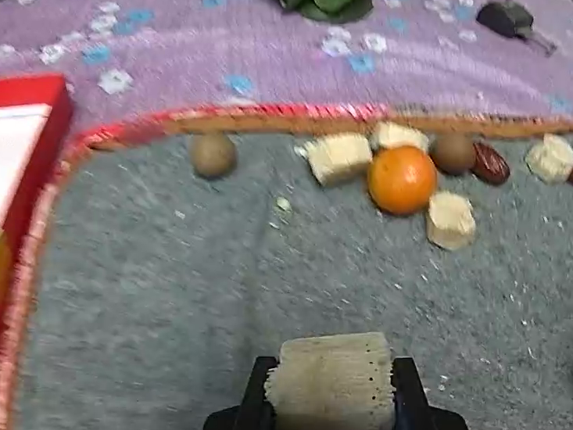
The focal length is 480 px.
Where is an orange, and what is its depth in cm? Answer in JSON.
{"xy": [399, 178], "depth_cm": 22.2}
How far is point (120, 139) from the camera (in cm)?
23.5
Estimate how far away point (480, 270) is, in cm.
22.5
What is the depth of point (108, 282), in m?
0.185
